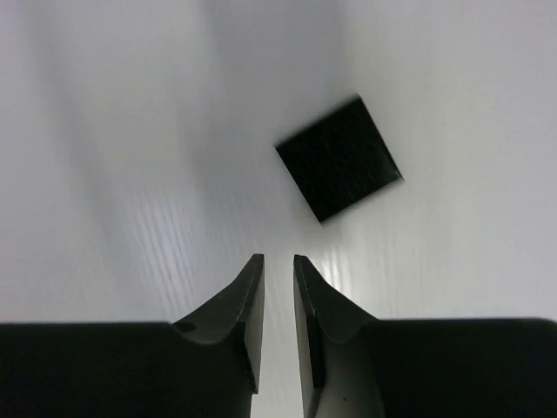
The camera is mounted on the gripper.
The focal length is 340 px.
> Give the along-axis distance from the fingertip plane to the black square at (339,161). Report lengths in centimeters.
4.9 cm.
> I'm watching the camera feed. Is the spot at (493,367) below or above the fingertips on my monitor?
Below.
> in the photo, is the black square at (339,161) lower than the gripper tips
No.
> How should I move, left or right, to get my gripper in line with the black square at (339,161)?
Right.
